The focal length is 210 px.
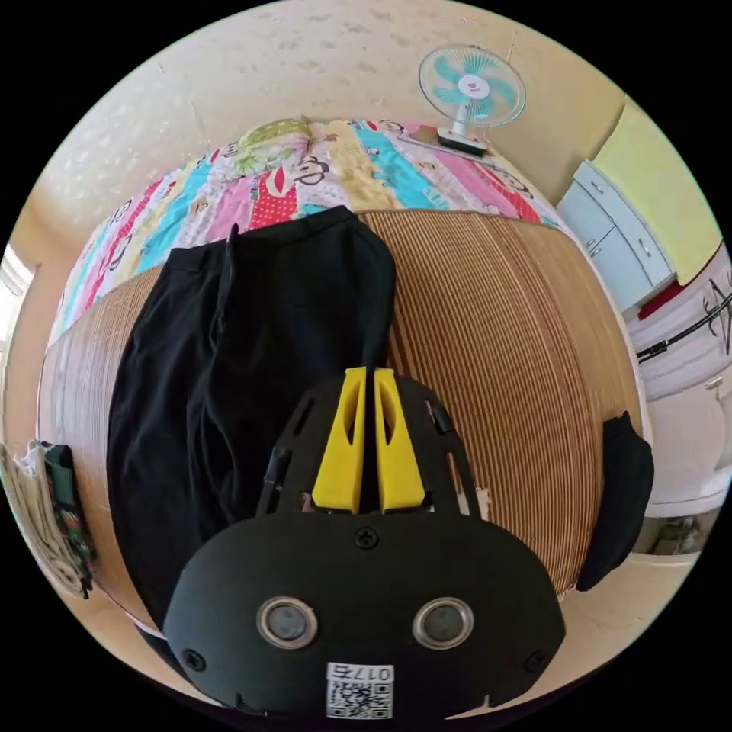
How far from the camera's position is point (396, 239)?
0.954 feet

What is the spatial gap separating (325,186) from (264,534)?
0.53 m

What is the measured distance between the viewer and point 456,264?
281 mm

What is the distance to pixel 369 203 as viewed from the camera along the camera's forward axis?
321mm

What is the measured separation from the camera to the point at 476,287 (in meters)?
0.27

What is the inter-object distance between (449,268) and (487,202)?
280 millimetres

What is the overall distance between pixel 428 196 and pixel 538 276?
0.26 metres

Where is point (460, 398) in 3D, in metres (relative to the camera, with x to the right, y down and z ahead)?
(0.108, 0.028, 0.231)

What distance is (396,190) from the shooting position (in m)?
0.34

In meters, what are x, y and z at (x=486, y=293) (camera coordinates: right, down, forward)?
(0.173, -0.115, 0.269)

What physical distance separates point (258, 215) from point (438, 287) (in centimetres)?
37.1

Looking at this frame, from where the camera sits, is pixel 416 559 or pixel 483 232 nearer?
pixel 416 559

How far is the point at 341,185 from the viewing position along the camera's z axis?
340mm

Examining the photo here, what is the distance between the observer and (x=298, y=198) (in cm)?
33.1

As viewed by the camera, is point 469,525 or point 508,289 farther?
point 508,289

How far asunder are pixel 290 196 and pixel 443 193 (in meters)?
0.32

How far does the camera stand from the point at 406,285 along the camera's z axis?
0.27m

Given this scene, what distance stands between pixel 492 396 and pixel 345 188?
45.8 cm

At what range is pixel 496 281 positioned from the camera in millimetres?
276

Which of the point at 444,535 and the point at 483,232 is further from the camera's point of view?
the point at 483,232

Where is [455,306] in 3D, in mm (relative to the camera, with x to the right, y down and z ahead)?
(118, -88, 261)
